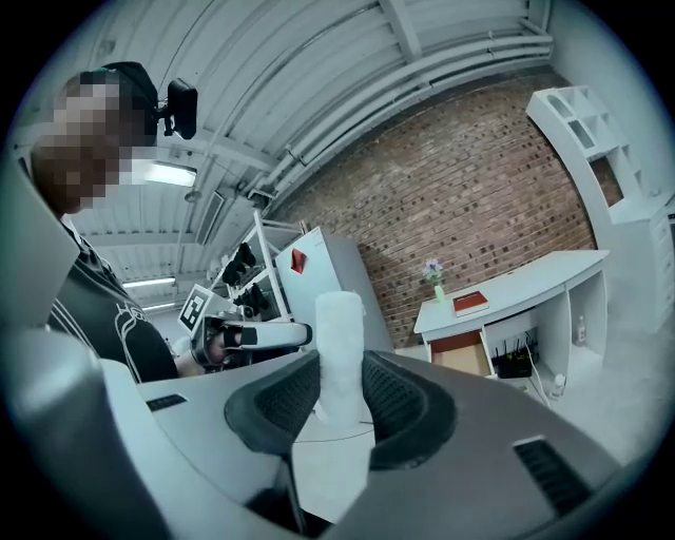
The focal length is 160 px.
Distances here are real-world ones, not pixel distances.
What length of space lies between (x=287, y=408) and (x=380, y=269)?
1517 millimetres

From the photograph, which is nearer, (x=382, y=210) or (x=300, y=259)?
(x=300, y=259)

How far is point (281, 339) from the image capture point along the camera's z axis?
6.43 inches

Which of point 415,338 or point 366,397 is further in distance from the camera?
point 415,338

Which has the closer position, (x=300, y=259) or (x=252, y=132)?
(x=300, y=259)

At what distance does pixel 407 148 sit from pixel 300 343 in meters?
1.85

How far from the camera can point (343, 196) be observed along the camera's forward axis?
66.25 inches

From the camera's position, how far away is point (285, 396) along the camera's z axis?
0.222 feet

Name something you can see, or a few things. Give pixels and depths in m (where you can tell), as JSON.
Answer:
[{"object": "white desk", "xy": [547, 273]}, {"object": "desk drawer", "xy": [462, 354], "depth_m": 0.715}, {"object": "small white cylinder", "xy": [341, 354], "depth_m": 0.101}]

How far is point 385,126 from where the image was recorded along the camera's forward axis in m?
1.36

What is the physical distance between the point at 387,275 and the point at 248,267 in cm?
143.1

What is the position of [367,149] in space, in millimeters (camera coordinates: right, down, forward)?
(293, -1342, 1489)

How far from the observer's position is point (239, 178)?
1.86m

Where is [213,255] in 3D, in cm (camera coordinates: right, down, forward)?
(-298.1, -34.9, 312.3)

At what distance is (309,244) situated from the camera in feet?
3.65

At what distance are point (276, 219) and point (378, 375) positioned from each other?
2553 millimetres

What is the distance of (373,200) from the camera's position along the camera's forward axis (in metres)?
1.51

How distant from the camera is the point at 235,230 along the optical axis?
2402 millimetres
